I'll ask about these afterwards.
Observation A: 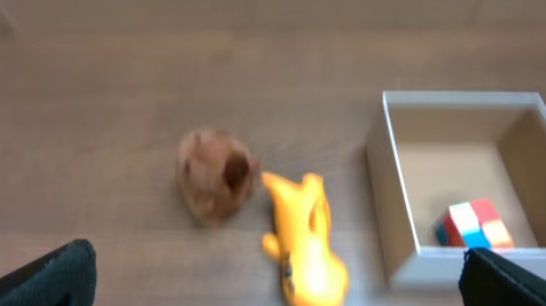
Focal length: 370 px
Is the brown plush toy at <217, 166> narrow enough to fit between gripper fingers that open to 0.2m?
yes

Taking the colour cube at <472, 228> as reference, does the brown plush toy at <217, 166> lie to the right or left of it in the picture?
left

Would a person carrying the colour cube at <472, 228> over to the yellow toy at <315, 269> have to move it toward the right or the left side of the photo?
left

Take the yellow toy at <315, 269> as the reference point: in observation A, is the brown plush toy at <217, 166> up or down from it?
up

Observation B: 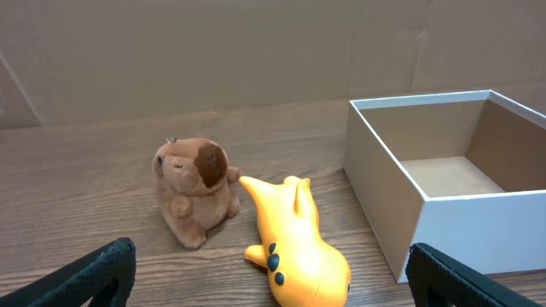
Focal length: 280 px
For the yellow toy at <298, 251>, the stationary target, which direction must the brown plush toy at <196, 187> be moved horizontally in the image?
right

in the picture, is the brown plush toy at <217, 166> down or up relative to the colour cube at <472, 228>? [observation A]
up

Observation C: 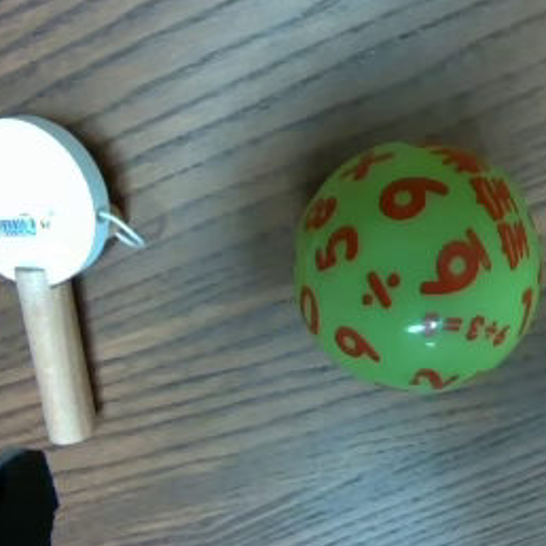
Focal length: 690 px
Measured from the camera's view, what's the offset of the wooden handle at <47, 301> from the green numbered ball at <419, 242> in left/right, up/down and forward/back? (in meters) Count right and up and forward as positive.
[-0.108, -0.018, +0.054]

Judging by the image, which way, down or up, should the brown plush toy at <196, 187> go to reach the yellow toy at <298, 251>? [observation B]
down

